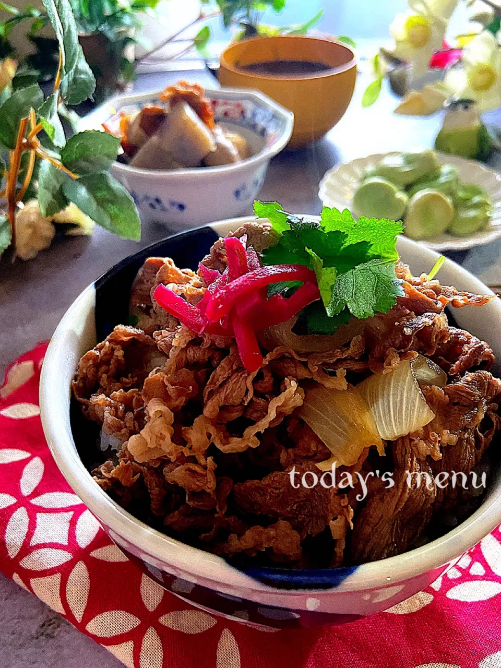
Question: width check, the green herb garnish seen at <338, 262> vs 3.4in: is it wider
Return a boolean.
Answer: false

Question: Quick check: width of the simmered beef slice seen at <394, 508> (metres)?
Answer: approximately 0.02m

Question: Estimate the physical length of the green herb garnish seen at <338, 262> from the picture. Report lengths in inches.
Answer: approximately 2in

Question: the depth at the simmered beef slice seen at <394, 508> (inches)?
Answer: approximately 11in

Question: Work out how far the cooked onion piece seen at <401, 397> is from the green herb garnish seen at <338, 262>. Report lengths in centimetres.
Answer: approximately 5cm

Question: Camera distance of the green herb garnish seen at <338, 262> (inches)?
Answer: approximately 12in

